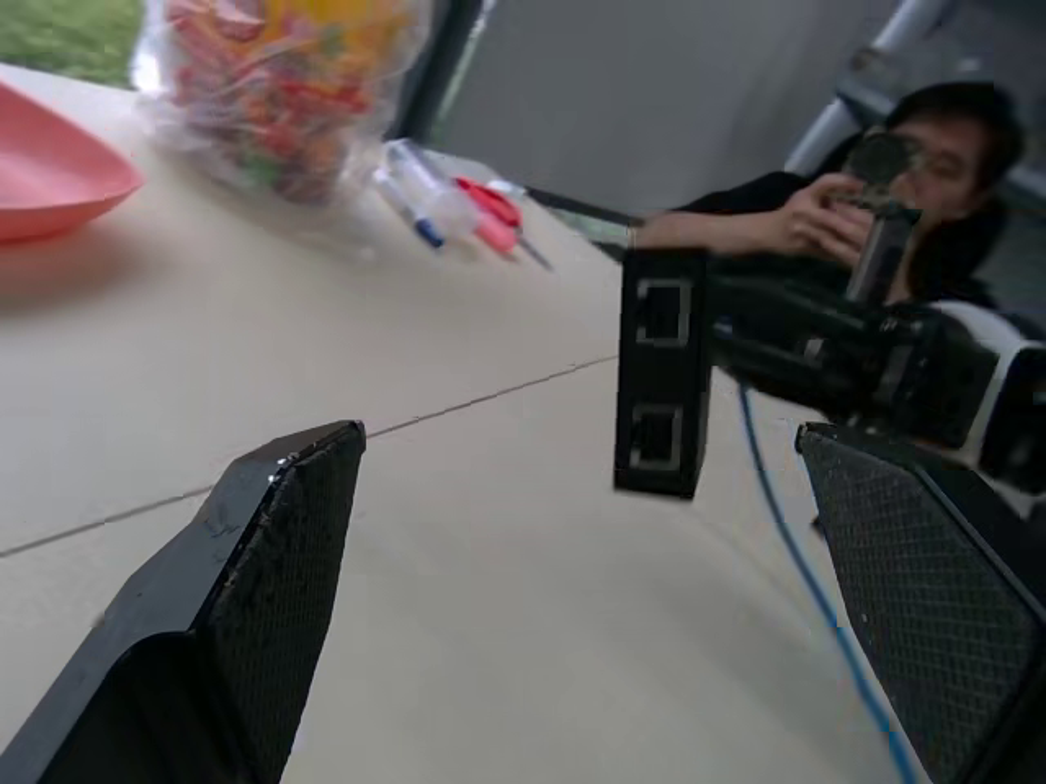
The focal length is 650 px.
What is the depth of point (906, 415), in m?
0.225
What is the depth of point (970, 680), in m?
0.064
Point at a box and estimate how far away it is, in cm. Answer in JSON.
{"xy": [662, 373], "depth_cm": 15.4}
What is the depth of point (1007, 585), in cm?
6.1
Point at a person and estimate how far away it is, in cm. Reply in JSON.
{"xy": [955, 144], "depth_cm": 94.3}
